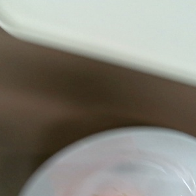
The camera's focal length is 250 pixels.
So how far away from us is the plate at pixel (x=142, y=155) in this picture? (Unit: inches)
10 in

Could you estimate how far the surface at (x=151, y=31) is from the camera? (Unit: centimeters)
22 cm

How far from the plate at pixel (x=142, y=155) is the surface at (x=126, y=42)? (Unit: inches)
4 in

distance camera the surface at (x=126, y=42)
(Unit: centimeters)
22 cm

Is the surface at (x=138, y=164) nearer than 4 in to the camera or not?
no

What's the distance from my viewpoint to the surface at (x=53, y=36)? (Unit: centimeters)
21 cm

